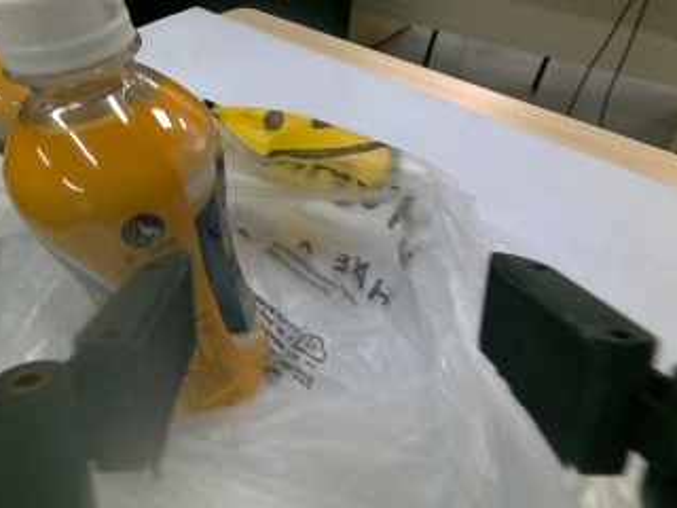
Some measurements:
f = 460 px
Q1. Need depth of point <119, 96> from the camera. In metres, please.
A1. Point <119, 96> sits about 0.108 m away.

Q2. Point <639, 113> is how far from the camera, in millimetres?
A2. Maybe 1485 mm.

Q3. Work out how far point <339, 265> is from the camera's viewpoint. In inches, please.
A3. Point <339, 265> sits about 9.5 in away.

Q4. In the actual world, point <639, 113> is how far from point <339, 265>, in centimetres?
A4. Straight line: 160.7 cm.

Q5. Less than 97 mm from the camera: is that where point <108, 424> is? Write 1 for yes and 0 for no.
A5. 1

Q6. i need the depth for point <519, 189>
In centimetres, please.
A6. I'd say 29.6 cm.

